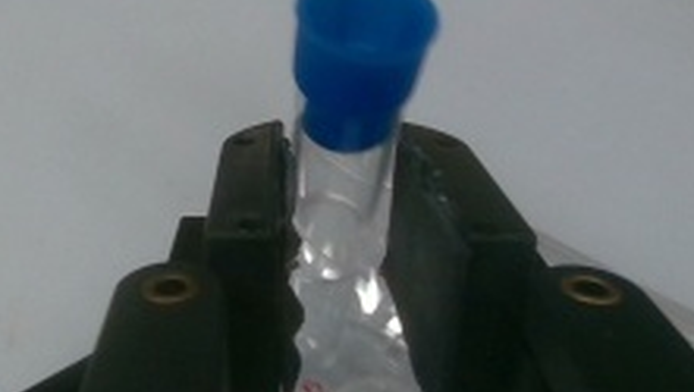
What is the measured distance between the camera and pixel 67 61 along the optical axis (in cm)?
22.0

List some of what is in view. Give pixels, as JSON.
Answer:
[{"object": "blue-capped clear tube", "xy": [362, 54]}]

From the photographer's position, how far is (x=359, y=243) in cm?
9.4

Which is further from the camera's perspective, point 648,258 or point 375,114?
point 648,258

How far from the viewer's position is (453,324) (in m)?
0.079

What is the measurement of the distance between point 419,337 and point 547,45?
169 mm

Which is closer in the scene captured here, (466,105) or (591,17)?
(466,105)

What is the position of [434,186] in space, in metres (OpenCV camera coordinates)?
(0.010, -0.001, 0.085)

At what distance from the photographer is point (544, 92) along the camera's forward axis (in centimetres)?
22.3

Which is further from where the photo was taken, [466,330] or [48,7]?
[48,7]

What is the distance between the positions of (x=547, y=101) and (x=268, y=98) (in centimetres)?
8.8

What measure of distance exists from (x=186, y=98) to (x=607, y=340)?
0.562 feet

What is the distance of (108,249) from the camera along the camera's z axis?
187mm

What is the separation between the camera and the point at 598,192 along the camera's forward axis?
205 mm

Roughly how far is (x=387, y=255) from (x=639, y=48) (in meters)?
0.173

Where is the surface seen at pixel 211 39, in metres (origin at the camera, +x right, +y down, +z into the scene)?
(-0.046, -0.054, 0.227)

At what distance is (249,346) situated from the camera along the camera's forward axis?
7.8cm

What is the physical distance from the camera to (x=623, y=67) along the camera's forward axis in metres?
0.230
